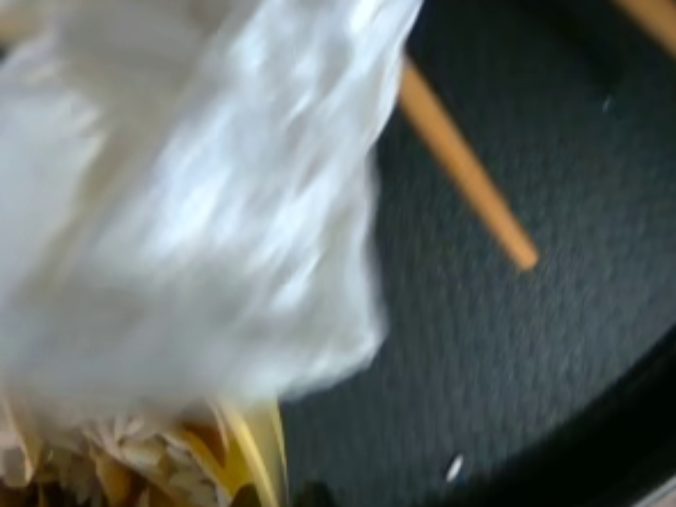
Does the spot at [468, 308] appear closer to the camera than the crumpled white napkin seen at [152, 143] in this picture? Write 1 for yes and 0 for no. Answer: 0
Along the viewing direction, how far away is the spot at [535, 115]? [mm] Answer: ~182 mm
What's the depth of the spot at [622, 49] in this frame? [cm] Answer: ~18.1 cm
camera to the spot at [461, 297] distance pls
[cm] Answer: ~19.2 cm
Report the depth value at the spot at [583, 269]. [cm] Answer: ~19.4 cm
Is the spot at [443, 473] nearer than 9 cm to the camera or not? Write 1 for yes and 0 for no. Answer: 0
